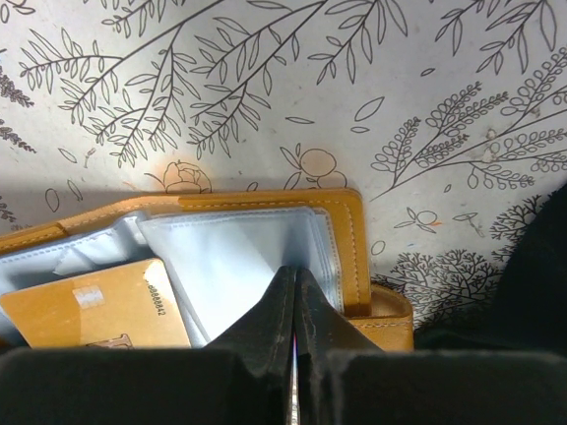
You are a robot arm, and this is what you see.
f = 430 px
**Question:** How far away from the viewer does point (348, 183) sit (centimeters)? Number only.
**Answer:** 12.3

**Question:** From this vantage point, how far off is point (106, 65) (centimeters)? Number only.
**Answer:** 11.4

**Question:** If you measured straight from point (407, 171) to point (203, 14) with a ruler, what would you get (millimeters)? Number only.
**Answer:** 65

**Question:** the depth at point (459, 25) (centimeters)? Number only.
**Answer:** 8.9

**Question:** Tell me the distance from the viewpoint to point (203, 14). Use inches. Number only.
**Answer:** 3.9

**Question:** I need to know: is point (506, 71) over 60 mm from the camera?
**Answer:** Yes.

